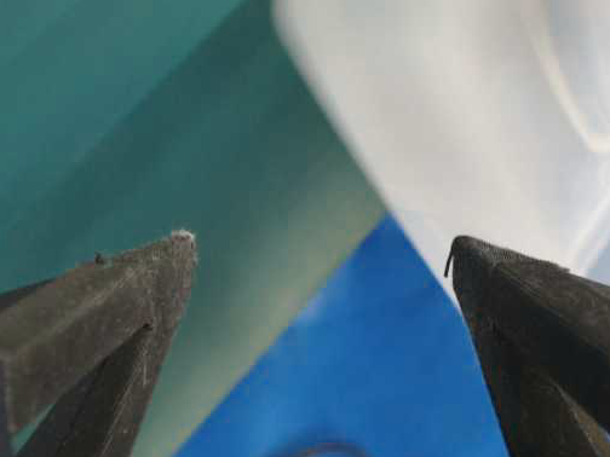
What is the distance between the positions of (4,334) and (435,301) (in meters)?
0.260

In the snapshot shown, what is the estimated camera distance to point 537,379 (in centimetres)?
13.4

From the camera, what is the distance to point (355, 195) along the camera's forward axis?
0.325 m

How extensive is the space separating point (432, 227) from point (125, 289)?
0.794ft

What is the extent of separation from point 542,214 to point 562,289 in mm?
234

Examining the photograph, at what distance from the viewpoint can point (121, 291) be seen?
0.125 m

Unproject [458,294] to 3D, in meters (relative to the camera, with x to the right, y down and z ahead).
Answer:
(0.033, 0.014, 0.164)

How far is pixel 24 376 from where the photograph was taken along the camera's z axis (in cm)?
9.4

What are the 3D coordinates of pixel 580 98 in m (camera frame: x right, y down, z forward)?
(0.127, -0.060, 0.354)

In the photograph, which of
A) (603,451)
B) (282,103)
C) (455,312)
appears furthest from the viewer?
(455,312)

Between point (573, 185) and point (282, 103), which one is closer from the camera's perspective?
point (282, 103)

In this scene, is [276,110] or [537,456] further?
[276,110]

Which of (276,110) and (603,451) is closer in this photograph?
(603,451)

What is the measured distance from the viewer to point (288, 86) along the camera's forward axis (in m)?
0.246

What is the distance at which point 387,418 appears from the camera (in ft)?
1.052

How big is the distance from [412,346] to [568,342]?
231 millimetres

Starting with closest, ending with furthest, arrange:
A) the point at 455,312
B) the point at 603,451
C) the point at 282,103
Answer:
1. the point at 603,451
2. the point at 282,103
3. the point at 455,312

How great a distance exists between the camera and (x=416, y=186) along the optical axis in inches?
13.65

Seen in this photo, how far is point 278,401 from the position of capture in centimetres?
33.1

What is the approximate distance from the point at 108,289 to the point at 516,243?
10.00 inches

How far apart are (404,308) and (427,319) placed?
11mm

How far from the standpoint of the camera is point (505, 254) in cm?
14.7

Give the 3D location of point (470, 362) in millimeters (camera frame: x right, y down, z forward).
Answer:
(70, 57, 326)
